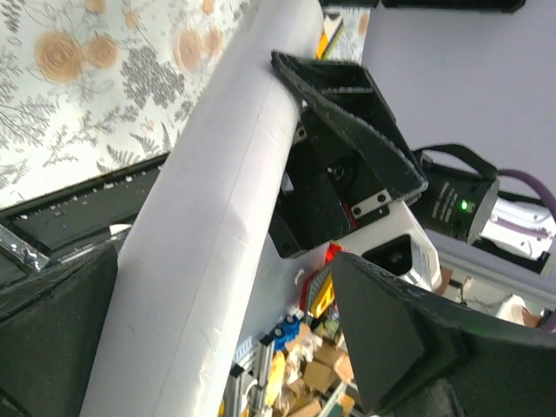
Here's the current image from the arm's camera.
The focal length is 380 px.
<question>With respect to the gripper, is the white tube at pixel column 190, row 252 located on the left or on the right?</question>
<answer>left</answer>
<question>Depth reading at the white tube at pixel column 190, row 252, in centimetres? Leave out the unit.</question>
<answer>14.4</answer>
